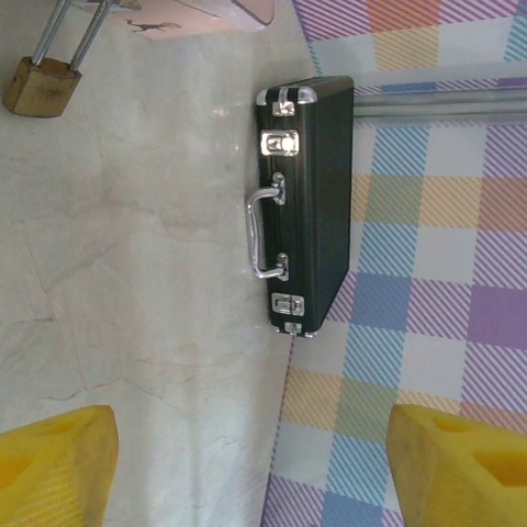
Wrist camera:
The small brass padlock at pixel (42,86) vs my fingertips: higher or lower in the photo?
In the photo, the small brass padlock at pixel (42,86) appears higher than the fingertips.
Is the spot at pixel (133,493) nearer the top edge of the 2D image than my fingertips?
No.
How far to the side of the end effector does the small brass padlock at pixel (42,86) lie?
Estimate: 9.5 cm left.
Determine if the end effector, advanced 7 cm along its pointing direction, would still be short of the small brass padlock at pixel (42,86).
yes
